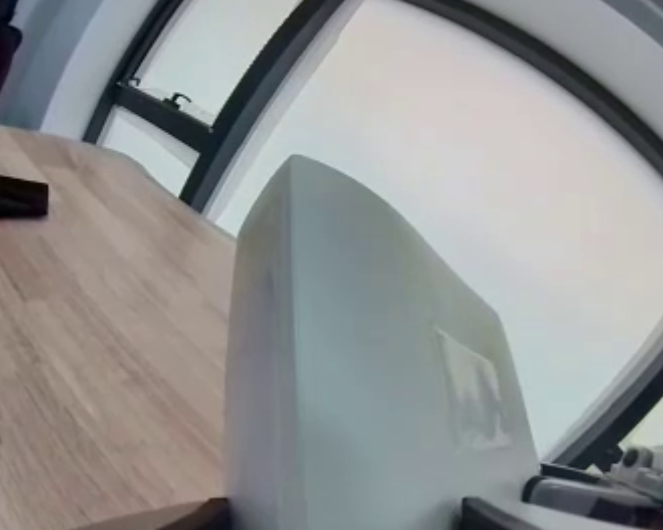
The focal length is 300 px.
Q1. If I'm looking through this camera, how far away is the spot at (499, 107) in cm? Answer in JSON.
A1. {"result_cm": 91.4}

Q2. What's the depth of the spot at (252, 502) in this frame in cm? Answer in JSON.
A2. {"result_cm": 5.6}

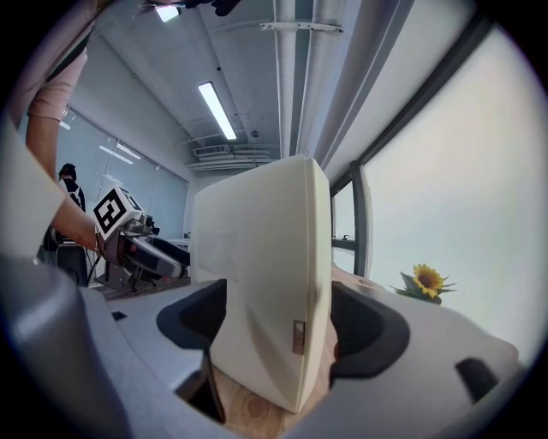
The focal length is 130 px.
Q3. If I'm looking through this camera, how far away is the spot at (378, 202) in cm? Answer in JSON.
A3. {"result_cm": 98.3}

Q4. What's the depth of the spot at (191, 123) in this frame in cm? Answer in JSON.
A4. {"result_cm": 229.6}

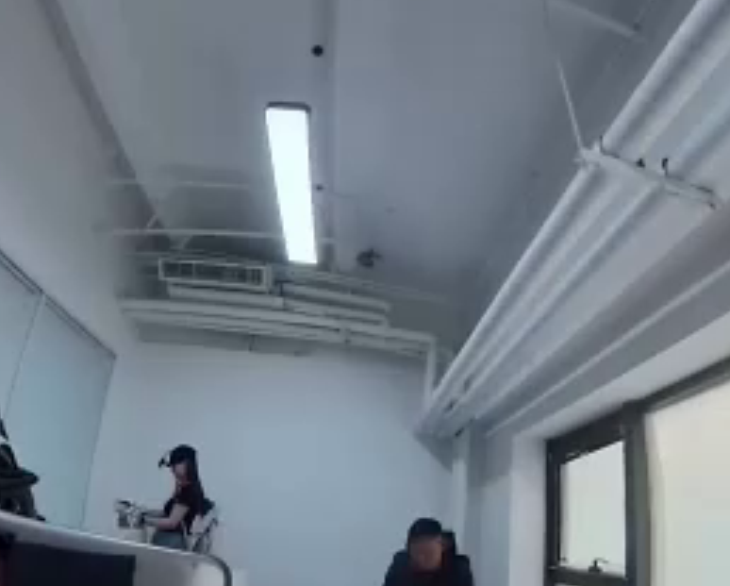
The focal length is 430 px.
Q5. If I'm looking through this camera, how far away is the spot at (304, 318) in cm? Answer in JSON.
A5. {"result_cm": 373.1}

Q6. What's the depth of the spot at (439, 426) in this frame in cm? Answer in JSON.
A6. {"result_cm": 333.3}

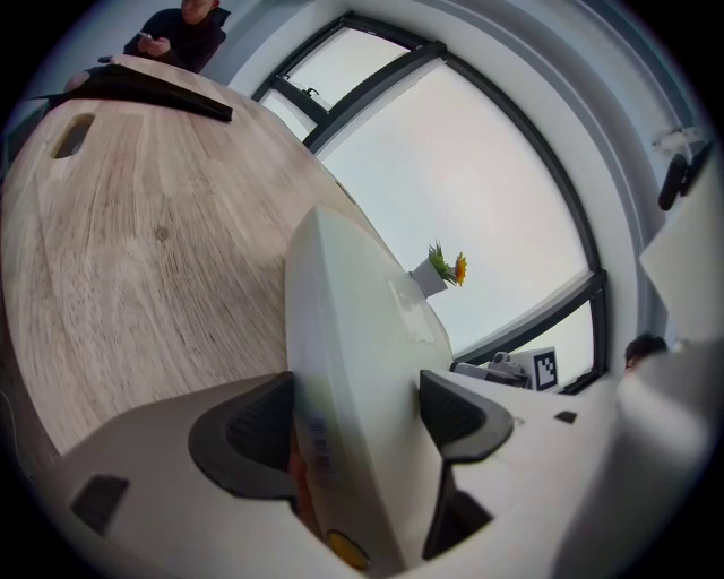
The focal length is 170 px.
Q7. If I'm looking through this camera, how far away is the spot at (218, 325) in cm? Answer in JSON.
A7. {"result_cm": 8.7}

Q8. What's the depth of the spot at (265, 305) in this frame in cm? Answer in JSON.
A8. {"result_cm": 12.1}

